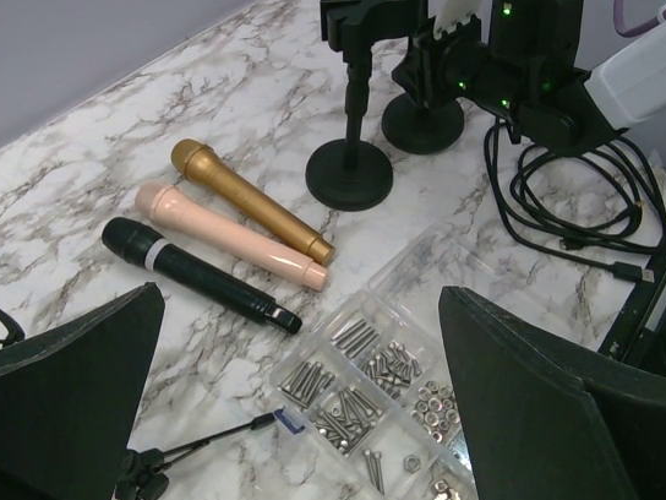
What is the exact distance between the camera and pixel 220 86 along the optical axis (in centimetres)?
69.2

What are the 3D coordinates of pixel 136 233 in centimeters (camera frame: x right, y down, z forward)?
(-20.9, -1.8, 50.3)

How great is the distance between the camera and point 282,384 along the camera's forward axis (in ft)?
1.515

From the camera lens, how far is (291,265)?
1.664ft

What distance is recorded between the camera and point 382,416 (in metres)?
0.452

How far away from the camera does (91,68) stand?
2.159 ft

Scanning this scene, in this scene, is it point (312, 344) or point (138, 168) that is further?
point (138, 168)

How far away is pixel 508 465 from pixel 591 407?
0.121ft

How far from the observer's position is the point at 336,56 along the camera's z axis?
739 mm

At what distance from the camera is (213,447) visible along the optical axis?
433 mm

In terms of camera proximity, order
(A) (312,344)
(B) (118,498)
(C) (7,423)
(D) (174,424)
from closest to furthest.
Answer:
1. (C) (7,423)
2. (B) (118,498)
3. (D) (174,424)
4. (A) (312,344)

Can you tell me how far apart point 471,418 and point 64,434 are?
92 millimetres

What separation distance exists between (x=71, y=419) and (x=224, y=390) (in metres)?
0.385

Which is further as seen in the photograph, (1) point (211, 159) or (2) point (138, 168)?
(2) point (138, 168)

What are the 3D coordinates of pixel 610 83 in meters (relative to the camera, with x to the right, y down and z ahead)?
(0.219, -0.131, 0.376)

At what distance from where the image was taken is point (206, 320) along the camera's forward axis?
19.61 inches

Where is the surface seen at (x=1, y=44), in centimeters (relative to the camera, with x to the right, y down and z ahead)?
(-39.5, -24.4, 55.2)

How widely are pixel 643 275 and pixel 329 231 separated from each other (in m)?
0.359

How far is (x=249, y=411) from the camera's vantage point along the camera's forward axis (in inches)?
17.80

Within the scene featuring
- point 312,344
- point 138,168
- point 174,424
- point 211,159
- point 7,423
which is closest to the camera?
point 7,423

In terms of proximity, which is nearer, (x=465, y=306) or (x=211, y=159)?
(x=465, y=306)

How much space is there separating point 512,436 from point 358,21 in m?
0.379

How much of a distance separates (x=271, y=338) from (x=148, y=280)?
0.501ft
